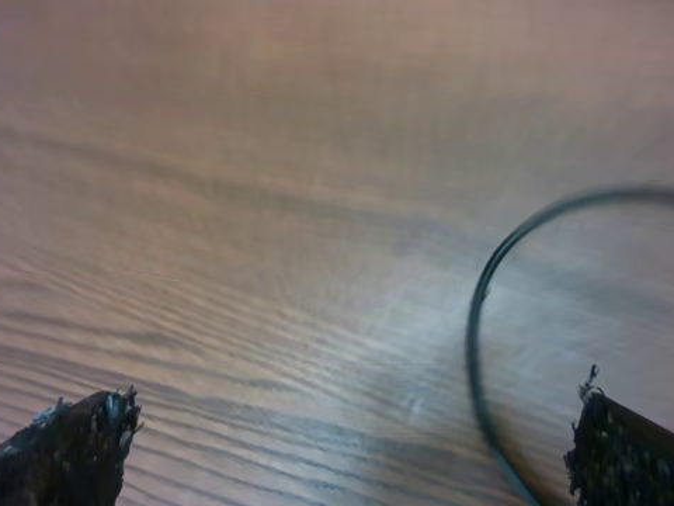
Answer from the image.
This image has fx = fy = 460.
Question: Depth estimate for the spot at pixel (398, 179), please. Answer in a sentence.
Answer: I'd estimate 236 mm.

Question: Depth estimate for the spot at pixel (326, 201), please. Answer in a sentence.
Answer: I'd estimate 244 mm.

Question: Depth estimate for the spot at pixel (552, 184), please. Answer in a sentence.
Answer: I'd estimate 213 mm.

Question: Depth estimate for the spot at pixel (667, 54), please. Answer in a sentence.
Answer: I'd estimate 214 mm.

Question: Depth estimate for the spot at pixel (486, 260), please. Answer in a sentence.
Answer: I'd estimate 213 mm.

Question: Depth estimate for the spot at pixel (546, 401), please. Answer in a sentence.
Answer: I'd estimate 191 mm.

